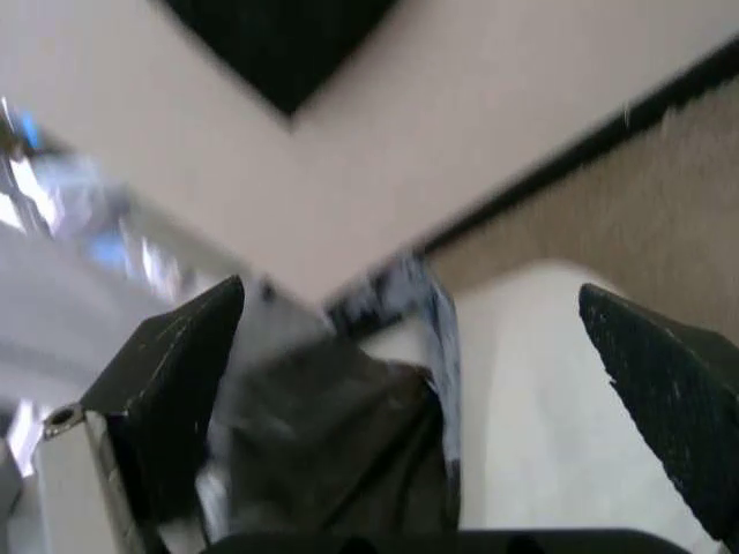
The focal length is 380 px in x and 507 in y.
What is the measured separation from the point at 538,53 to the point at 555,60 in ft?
0.090

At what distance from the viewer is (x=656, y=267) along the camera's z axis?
1.759ft

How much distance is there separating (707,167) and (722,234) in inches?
3.16

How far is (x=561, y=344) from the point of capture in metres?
0.598

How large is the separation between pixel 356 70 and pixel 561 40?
285 mm

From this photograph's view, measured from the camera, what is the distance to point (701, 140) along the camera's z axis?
534mm

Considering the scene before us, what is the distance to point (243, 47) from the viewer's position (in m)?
0.504

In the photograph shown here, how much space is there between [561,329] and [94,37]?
2.587 ft

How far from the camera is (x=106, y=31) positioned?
0.534m

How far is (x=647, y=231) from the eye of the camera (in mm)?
558

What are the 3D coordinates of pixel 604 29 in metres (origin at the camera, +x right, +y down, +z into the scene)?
(0.316, -0.248, 0.486)

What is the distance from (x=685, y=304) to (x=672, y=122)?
0.219 m

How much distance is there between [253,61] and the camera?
1.698ft

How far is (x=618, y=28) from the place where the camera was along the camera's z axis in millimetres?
483

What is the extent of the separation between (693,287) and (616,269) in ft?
0.315

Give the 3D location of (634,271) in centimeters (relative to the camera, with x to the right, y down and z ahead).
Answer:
(40.7, -1.0, 55.6)

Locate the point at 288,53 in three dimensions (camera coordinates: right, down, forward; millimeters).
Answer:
(-102, -231, 506)

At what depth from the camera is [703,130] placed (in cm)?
53.5
